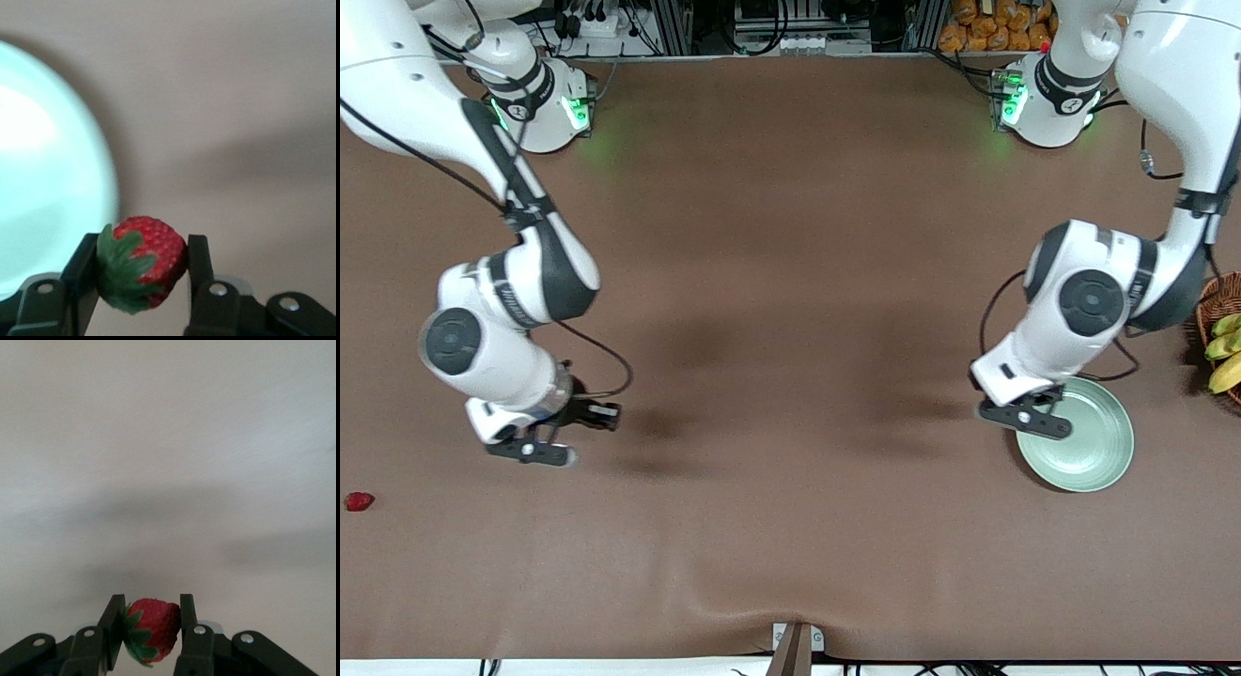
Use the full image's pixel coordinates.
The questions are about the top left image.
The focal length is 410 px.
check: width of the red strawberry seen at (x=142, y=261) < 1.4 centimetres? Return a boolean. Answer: False
